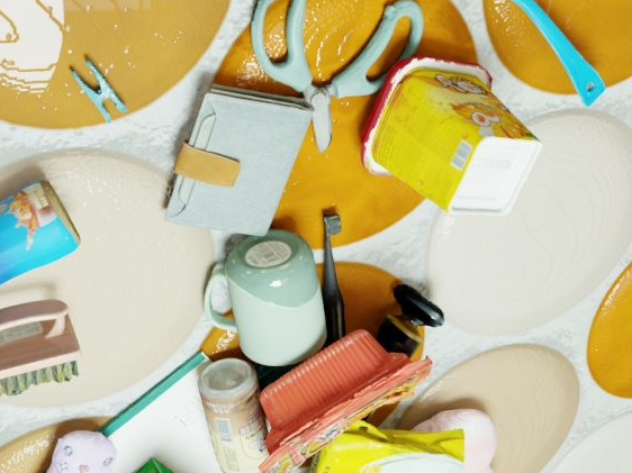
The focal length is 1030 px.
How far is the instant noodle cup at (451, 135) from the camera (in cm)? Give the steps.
Endpoints: (377, 96), (530, 171)
True size ≈ 14.8 cm
Size in the image = sqrt((530 - 377)^2 + (171 - 96)^2) = 170 px
Depth = focal length * true size / size in the image = 1030 * 14.8 / 170 = 89.7 cm
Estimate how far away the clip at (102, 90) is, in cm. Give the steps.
Endpoints: (84, 58), (125, 113)
True size ≈ 5.4 cm
Size in the image = sqrt((125 - 84)^2 + (113 - 58)^2) = 69 px
Depth = focal length * true size / size in the image = 1030 * 5.4 / 69 = 80.6 cm
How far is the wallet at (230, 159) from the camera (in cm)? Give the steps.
Endpoints: (263, 93), (209, 229)
True size ≈ 12.5 cm
Size in the image = sqrt((263 - 209)^2 + (229 - 93)^2) = 146 px
Depth = focal length * true size / size in the image = 1030 * 12.5 / 146 = 88.2 cm
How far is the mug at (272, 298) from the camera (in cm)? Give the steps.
Endpoints: (272, 229), (271, 366)
True size ≈ 12.7 cm
Size in the image = sqrt((272 - 271)^2 + (366 - 229)^2) = 137 px
Depth = focal length * true size / size in the image = 1030 * 12.7 / 137 = 95.5 cm
